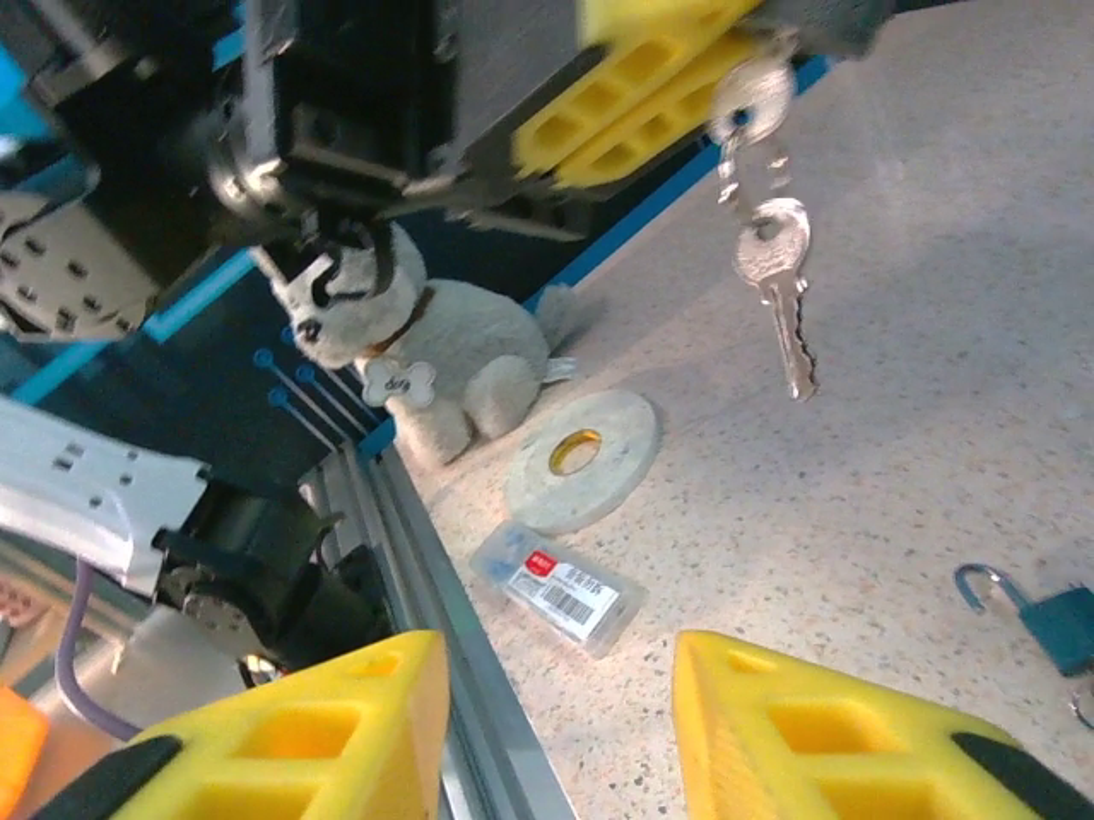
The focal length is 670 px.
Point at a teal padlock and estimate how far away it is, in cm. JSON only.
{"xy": [1062, 619], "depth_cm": 23.2}
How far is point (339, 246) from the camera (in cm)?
20.0
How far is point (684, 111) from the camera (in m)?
0.15
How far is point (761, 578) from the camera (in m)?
0.32
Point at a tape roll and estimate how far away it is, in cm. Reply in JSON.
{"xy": [559, 491], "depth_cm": 44.2}
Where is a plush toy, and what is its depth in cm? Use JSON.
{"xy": [447, 351], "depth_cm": 51.6}
